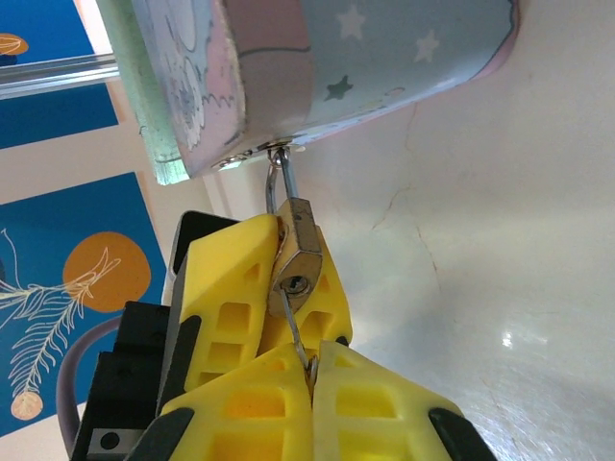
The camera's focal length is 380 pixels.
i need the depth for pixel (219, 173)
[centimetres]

58.6 centimetres

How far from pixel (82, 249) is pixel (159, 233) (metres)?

0.149 metres

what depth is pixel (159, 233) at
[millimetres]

798 millimetres

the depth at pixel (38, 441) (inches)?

27.3 inches

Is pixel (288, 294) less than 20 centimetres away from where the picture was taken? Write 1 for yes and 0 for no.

1

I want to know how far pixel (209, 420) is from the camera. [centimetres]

6.1 centimetres

